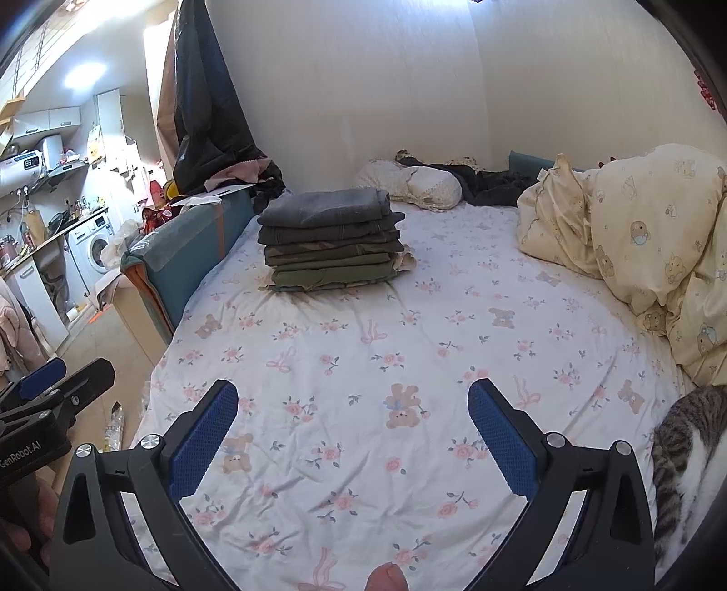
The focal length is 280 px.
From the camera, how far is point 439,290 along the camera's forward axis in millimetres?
572

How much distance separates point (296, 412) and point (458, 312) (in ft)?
1.117

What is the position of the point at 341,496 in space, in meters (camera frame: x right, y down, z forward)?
(-0.013, 0.217, 0.259)

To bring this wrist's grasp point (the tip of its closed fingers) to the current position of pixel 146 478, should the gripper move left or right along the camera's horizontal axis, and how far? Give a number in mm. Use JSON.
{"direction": "left", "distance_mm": 57}

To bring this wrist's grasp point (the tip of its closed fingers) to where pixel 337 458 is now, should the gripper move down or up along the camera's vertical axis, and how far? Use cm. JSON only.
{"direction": "down", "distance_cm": 15.3}

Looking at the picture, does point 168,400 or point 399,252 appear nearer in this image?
point 168,400

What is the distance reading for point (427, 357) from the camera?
42.8 cm

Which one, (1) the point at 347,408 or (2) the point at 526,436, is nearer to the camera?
(2) the point at 526,436

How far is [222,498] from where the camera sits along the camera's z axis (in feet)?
0.836

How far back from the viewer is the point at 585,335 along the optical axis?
38.7cm

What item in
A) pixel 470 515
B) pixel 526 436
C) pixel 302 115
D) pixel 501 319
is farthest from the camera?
pixel 302 115

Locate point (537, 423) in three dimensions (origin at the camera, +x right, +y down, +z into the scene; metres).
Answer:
(0.242, 0.159, 0.286)

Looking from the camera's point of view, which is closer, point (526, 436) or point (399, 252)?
point (526, 436)

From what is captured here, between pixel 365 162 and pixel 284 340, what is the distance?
1352mm

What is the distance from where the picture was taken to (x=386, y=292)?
59.1cm

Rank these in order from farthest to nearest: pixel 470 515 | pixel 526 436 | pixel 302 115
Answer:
pixel 302 115, pixel 470 515, pixel 526 436

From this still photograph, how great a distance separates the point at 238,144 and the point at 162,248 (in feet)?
2.938

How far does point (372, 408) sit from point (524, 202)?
2.715 feet

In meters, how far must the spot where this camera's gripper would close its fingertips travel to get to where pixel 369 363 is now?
0.315

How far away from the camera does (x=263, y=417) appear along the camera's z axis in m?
0.367

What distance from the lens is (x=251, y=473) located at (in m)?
0.289

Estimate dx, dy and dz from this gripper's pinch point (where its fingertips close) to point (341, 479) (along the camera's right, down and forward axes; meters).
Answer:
(-0.015, 0.168, 0.148)

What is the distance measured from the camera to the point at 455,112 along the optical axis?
1.341m

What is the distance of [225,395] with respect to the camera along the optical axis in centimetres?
10.0

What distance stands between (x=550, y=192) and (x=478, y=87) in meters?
1.296

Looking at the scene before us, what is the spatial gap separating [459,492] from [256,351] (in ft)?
1.319

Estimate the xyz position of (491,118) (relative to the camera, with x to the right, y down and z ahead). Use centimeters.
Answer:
(87.3, -116.1, 132.5)
